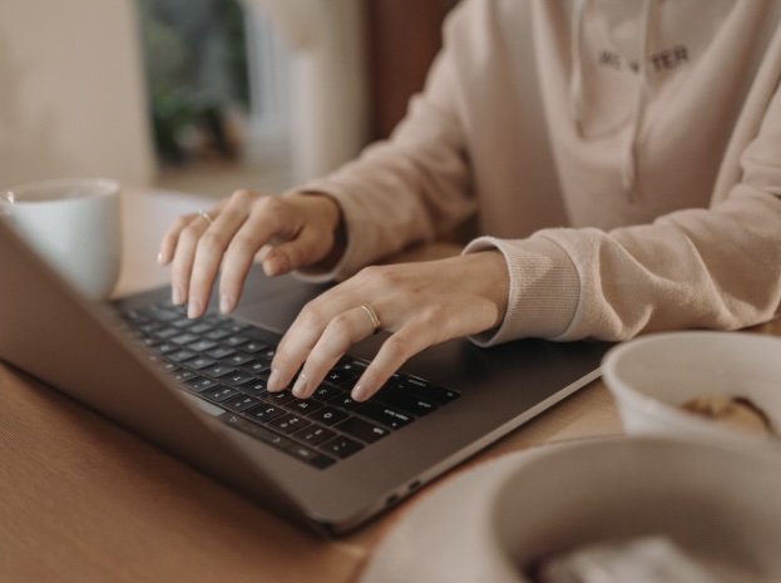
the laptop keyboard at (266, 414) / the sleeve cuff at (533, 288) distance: 22.7 centimetres
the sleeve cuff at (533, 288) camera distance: 91.0 centimetres
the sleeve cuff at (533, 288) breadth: 9.1 centimetres
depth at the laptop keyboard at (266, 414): 82.4 centimetres
